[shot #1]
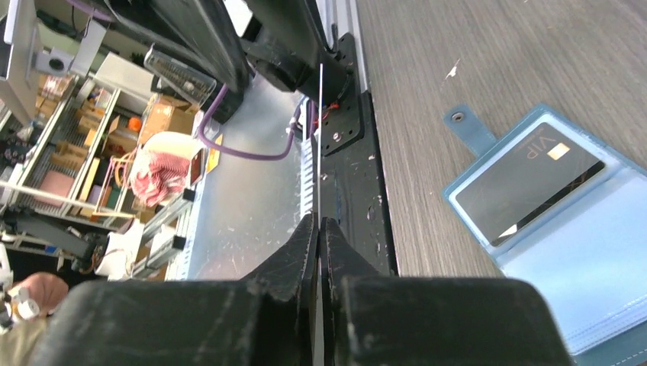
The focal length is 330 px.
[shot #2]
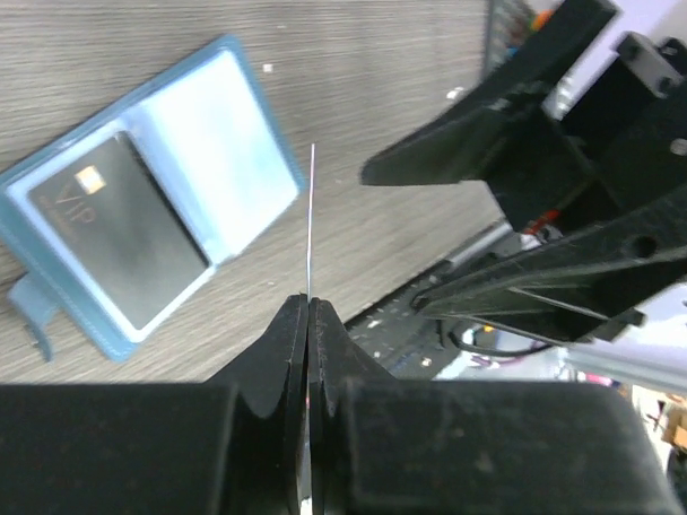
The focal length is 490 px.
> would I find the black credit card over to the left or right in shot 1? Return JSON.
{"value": "right"}
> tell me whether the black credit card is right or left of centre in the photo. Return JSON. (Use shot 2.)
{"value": "left"}
